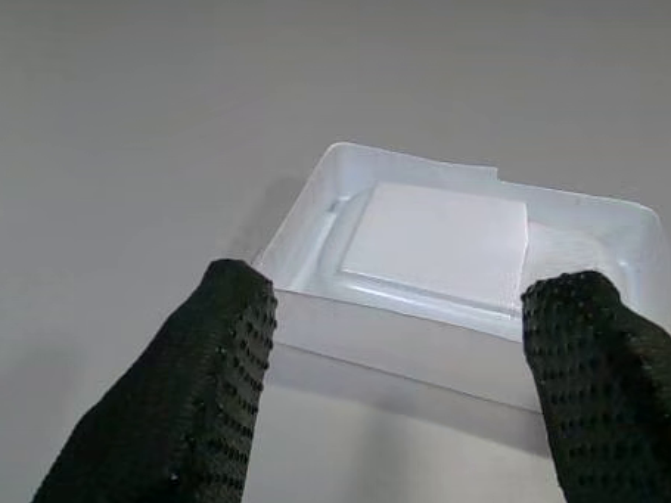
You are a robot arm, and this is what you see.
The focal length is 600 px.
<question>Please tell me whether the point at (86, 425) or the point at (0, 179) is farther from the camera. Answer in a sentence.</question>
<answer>Of the point at (86, 425) and the point at (0, 179), the one farther from the camera is the point at (0, 179).</answer>
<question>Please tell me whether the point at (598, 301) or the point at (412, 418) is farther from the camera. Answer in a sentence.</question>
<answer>Of the point at (598, 301) and the point at (412, 418), the one farther from the camera is the point at (412, 418).</answer>
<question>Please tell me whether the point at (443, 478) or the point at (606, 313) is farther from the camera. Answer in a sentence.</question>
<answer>Of the point at (443, 478) and the point at (606, 313), the one farther from the camera is the point at (443, 478).</answer>
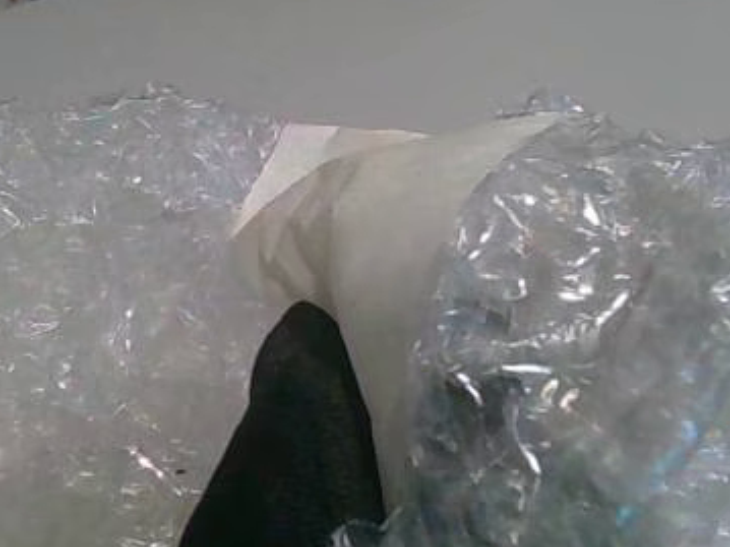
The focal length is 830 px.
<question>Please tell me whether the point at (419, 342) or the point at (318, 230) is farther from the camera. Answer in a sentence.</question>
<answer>Of the point at (419, 342) and the point at (318, 230), the one farther from the camera is the point at (318, 230).</answer>
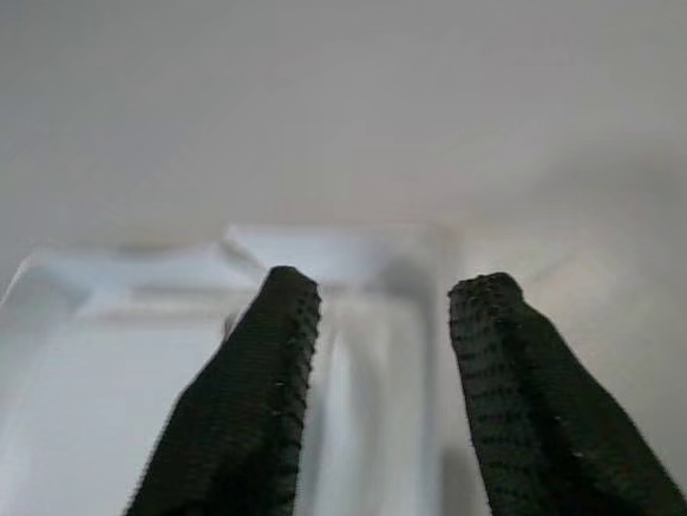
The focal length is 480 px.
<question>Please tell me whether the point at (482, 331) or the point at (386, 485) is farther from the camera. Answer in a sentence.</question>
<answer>Of the point at (482, 331) and the point at (386, 485), the one farther from the camera is the point at (386, 485).</answer>
